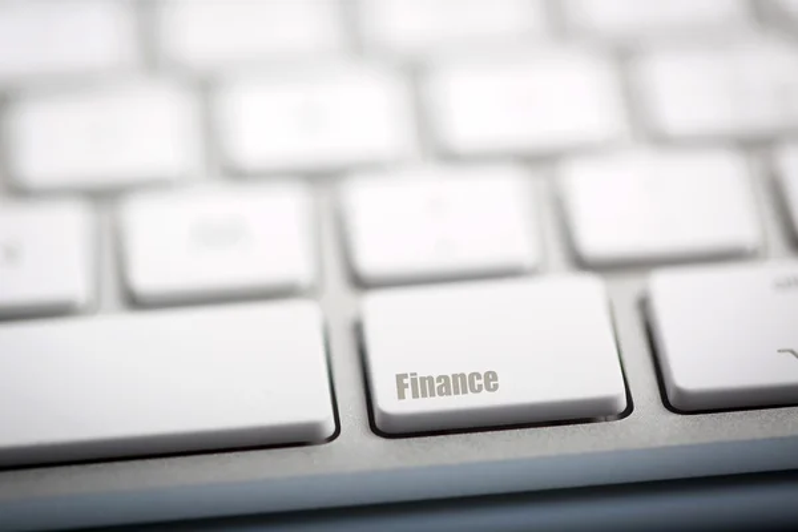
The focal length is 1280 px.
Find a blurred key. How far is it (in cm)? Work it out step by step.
Pixel: (314, 120)
Edges: (220, 127), (411, 113)
Span in pixels = √((411 - 220)² + (127 - 113)²) = 192 px
Real span ≈ 1.6 cm
Distance = focal length · real span / span in pixels = 1280 · 1.6 / 192 = 10.7 cm
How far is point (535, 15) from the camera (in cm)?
11.6
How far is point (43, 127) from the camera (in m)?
0.109
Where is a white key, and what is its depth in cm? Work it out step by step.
Pixel: (494, 355)
Edges: (366, 363), (616, 350)
Span in pixels = √((616 - 366)² + (363 - 350)²) = 250 px
Real span ≈ 1.9 cm
Distance = focal length · real span / span in pixels = 1280 · 1.9 / 250 = 9.7 cm
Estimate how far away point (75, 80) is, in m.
0.112
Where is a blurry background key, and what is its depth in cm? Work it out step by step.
Pixel: (103, 137)
Edges: (7, 146), (197, 128)
Span in pixels = √((197 - 7)² + (146 - 128)²) = 191 px
Real span ≈ 1.6 cm
Distance = focal length · real span / span in pixels = 1280 · 1.6 / 191 = 10.7 cm
